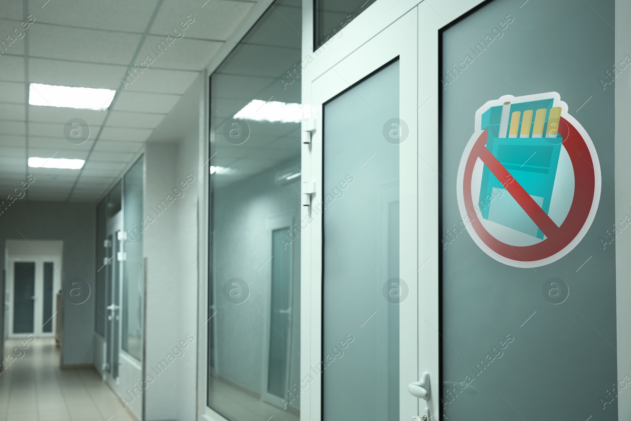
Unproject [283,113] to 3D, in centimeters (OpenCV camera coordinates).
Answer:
(-15, -47, 276)

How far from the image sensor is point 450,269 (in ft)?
4.96

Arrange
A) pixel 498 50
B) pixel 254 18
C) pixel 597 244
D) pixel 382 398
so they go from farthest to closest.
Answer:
pixel 254 18
pixel 382 398
pixel 498 50
pixel 597 244

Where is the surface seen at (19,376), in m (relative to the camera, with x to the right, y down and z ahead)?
(-4.84, 2.71, 9.29)

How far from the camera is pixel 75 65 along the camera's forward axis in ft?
13.1

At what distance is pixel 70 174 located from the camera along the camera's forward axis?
8060 millimetres

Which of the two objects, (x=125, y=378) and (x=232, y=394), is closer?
(x=232, y=394)

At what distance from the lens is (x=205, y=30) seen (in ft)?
11.5

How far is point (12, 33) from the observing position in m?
3.42

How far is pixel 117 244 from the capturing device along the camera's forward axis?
8621 millimetres

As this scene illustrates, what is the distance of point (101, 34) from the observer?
11.4 ft

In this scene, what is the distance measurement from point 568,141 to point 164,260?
552 cm

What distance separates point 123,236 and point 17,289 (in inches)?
423

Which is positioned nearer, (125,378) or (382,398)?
(382,398)

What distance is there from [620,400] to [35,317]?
1798 cm

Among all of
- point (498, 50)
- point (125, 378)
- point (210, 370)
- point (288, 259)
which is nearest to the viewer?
point (498, 50)

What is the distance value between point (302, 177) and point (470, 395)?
1.27 metres

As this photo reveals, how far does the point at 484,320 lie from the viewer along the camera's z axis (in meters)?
1.39

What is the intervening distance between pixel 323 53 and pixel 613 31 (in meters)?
1.40

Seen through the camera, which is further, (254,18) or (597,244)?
(254,18)

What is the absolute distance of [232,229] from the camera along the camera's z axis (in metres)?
3.56

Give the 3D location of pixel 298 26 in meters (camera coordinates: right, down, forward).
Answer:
(-0.08, -0.86, 2.66)

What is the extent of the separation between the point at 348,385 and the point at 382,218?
2.07 feet
